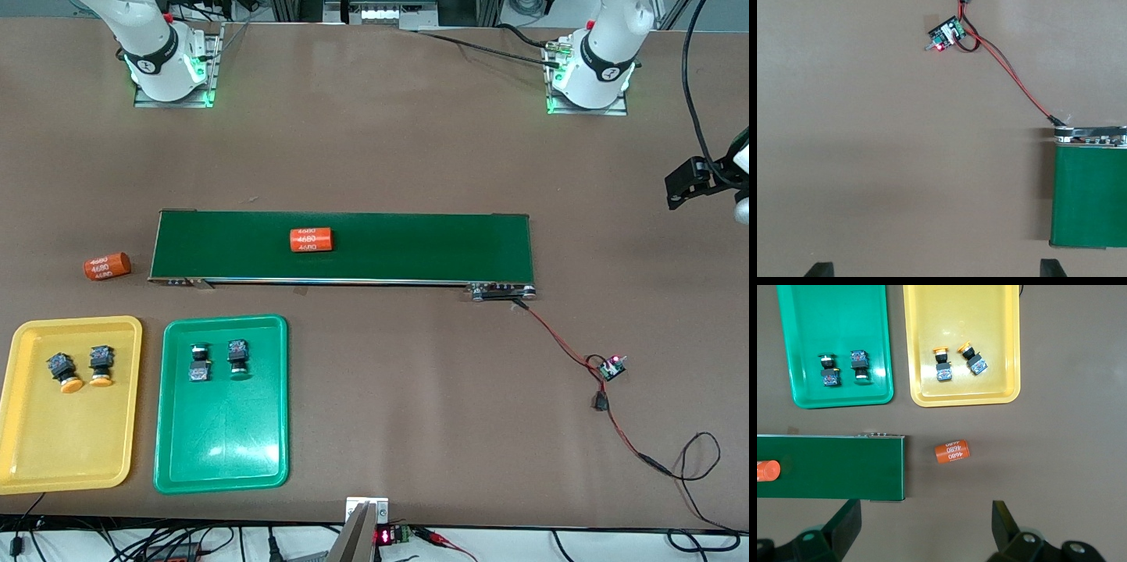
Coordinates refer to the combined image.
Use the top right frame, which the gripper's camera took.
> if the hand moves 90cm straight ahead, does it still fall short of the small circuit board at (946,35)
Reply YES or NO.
NO
